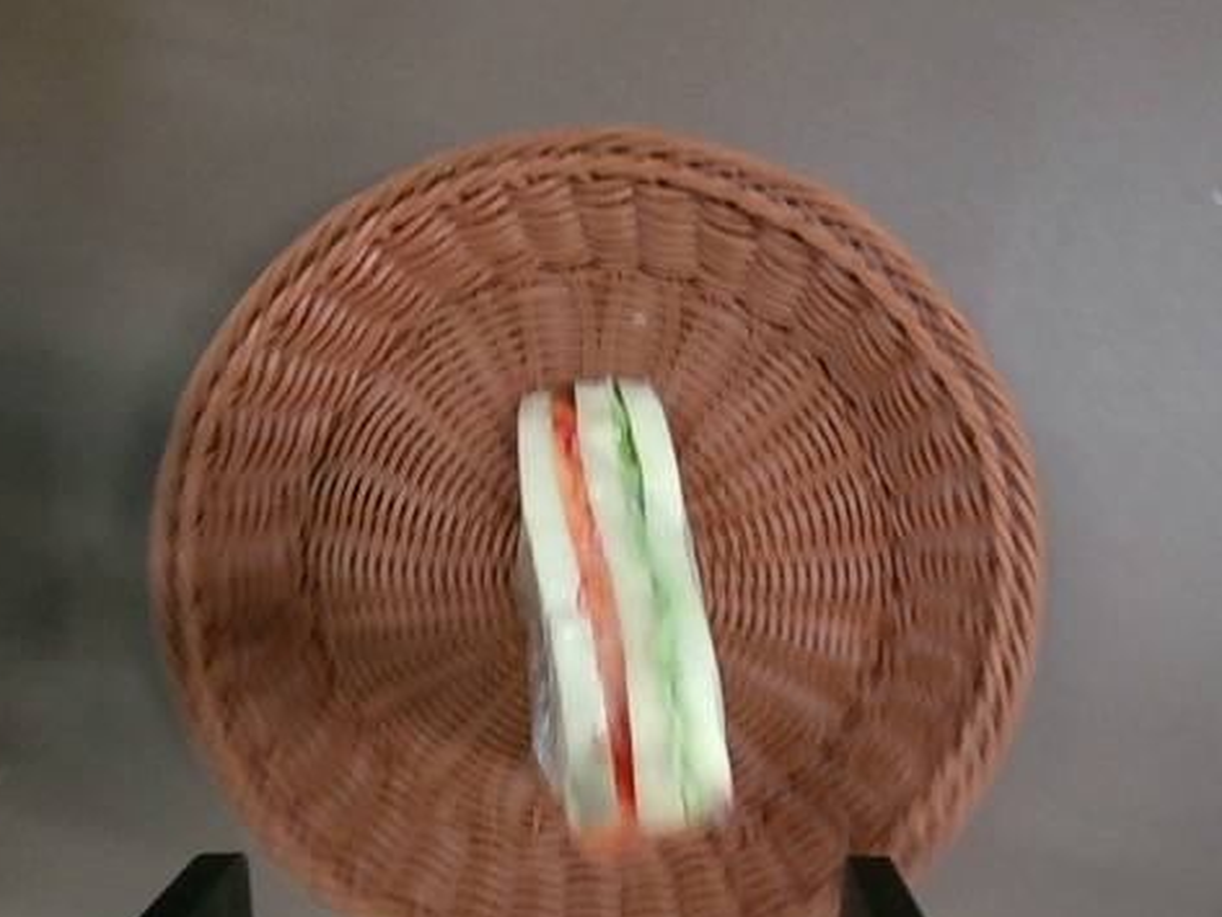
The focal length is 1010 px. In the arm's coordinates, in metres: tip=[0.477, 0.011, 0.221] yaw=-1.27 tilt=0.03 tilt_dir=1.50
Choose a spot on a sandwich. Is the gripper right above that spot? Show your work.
Sandwich: at (614, 610)
Spot straight below the gripper: (596, 671)
Error right in the picture ≈ 0.004 m
Error up in the picture ≈ 0.014 m
Picture right, in the arm's axes = (cos(yaw), sin(yaw)) = (cos(-1.27), sin(-1.27)) = (0.296, -0.955)
Picture up, in the arm's axes = (-sin(yaw), cos(yaw)) = (0.955, 0.296)
Move = error right × picture right + error up × picture up = 0.004 × (0.296, -0.955) + 0.014 × (0.955, 0.296) = (0.015, 0.000) m
New position = tip + move = (0.477, 0.011) + (0.015, 0.000) = (0.492, 0.011) m
Distance to move = √(0.015² + 0.000²) = 0.015 m
Lined up (within 0.02 m)? 0.015 < 0.02, so yes
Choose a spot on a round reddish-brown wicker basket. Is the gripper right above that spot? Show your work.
Round reddish-brown wicker basket: at (335, 589)
Spot straight below the gripper: (596, 671)
Error right in the picture ≈ -0.103 m
Error up in the picture ≈ 0.006 m
Picture right, in the arm's axes = (cos(yaw), sin(yaw)) = (cos(-1.27), sin(-1.27)) = (0.296, -0.955)
Picture up, in the arm's axes = (-sin(yaw), cos(yaw)) = (0.955, 0.296)
Move = error right × picture right + error up × picture up = -0.103 × (0.296, -0.955) + 0.006 × (0.955, 0.296) = (-0.025, 0.100) m
New position = tip + move = (0.477, 0.011) + (-0.025, 0.100) = (0.452, 0.111) m
Distance to move = √((-0.025)² + 0.100²) = 0.103 m
Lined up (within 0.02 m)? 0.103 ≥ 0.02, so no
